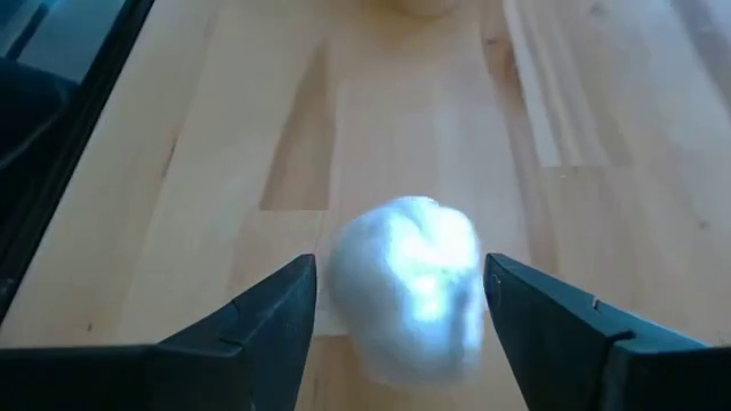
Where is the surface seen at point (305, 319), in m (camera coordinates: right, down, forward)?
(-0.016, 0.027, 0.090)

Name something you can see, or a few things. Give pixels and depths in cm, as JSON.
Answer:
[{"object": "whitish garlic bulb", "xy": [408, 284], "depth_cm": 9.7}]

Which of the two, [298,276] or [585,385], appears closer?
[585,385]

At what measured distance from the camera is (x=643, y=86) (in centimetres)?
17.7

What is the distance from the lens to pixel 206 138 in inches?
7.30

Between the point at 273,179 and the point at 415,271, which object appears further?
the point at 273,179

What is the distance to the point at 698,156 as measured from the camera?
15.7 cm

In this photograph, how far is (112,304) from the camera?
14.9 cm

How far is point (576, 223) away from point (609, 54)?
0.334 feet

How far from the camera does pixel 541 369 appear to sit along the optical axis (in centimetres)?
7.7

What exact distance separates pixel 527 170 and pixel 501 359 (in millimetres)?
80

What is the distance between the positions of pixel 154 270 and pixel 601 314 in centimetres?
16.0

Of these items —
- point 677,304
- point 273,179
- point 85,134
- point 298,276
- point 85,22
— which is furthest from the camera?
point 85,22

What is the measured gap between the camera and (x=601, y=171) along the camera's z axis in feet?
0.518

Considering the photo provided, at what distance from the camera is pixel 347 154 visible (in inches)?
6.83

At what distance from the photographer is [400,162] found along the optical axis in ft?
0.553

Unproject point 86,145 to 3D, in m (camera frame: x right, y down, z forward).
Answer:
(-0.147, -0.031, 0.189)

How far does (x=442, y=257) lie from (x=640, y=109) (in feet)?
0.456
